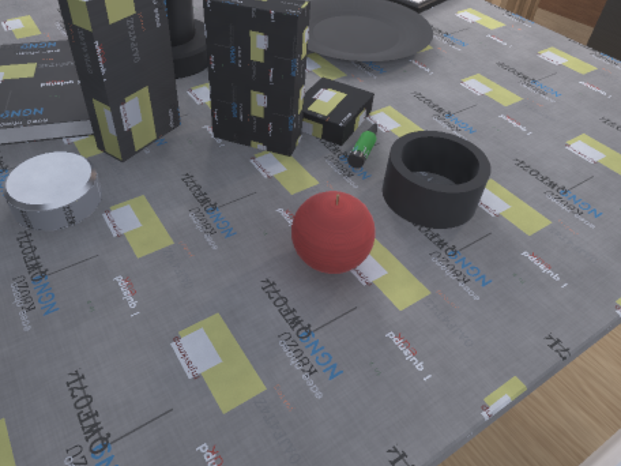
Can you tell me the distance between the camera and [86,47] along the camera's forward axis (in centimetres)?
45.4

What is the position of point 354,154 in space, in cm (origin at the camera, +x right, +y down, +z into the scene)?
(4.7, -8.6, 55.4)

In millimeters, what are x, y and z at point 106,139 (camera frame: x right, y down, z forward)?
(-220, -101, 535)

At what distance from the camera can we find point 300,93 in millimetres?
535

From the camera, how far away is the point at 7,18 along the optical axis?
769mm

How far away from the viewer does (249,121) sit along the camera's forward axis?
0.56 m

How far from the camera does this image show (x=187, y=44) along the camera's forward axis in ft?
2.20

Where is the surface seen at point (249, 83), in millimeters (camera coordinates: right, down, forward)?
(-63, -156, 520)

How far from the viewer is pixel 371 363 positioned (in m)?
0.41

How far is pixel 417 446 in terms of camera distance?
36.7cm

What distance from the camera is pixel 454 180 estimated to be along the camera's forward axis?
22.02 inches

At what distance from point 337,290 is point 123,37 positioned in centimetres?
31.1

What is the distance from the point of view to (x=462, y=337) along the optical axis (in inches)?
16.88

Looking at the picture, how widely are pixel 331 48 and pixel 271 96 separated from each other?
10.78 inches
